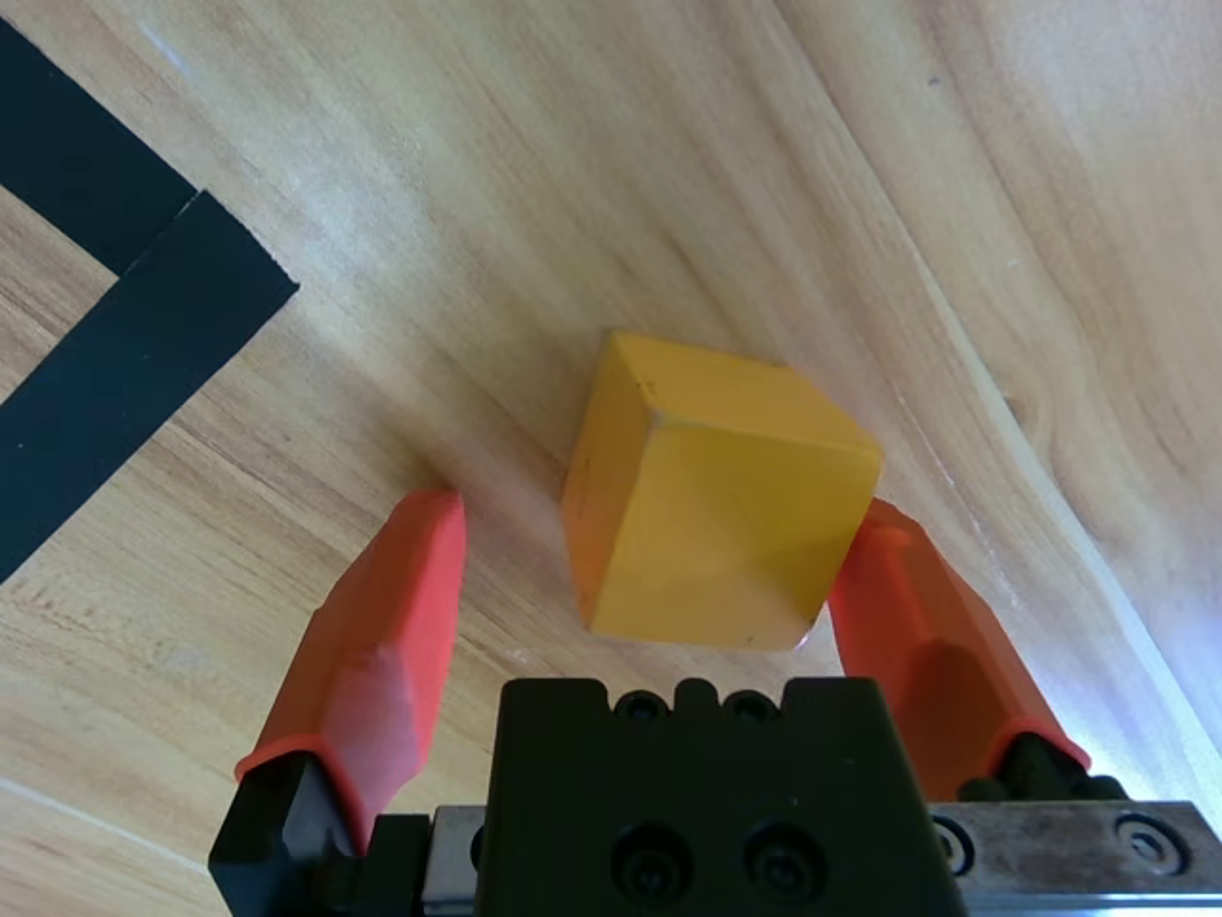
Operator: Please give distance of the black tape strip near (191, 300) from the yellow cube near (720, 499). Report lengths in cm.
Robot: around 9.3 cm
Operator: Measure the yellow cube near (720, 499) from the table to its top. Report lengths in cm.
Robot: around 4.2 cm
